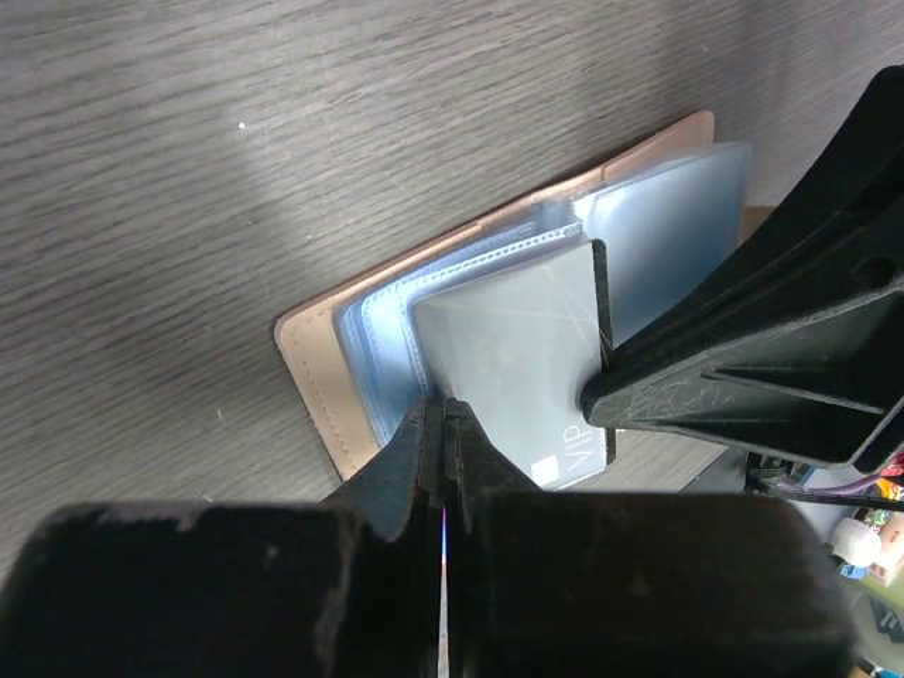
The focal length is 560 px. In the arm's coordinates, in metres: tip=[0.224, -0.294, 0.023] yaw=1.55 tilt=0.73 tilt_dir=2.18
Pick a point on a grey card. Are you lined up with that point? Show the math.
Grey card: pixel (510, 339)
Spot straight below the gripper: (418, 392)
Gap right in the picture ≈ 0.020 m
Gap up in the picture ≈ 0.017 m
Picture right, in the arm's axes = (cos(yaw), sin(yaw)) = (cos(1.55), sin(1.55)) = (0.021, 1.000)
Picture up, in the arm's axes = (-sin(yaw), cos(yaw)) = (-1.000, 0.021)
Move = gap right * picture right + gap up * picture up = 0.020 * (0.021, 1.000) + 0.017 * (-1.000, 0.021) = (-0.017, 0.020) m
Target = tip + move = (0.224, -0.294) + (-0.017, 0.020) = (0.207, -0.274) m
Distance to move = sqrt((-0.017)^2 + 0.020^2) = 0.026 m
Lined up (within 0.02 m)? 0.026 >= 0.02, so no
